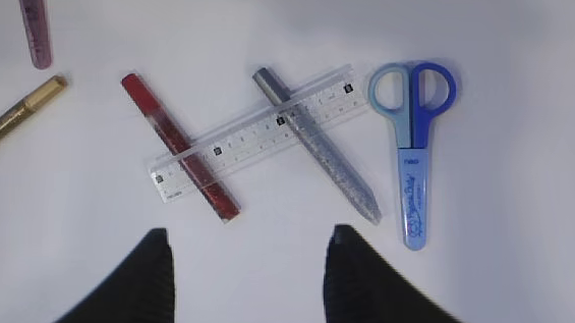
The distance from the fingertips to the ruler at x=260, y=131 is 22 cm.
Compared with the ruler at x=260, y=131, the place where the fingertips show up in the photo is lower.
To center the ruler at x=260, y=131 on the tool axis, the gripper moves 1 cm to the right and 7 cm down.
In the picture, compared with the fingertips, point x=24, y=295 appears lower.
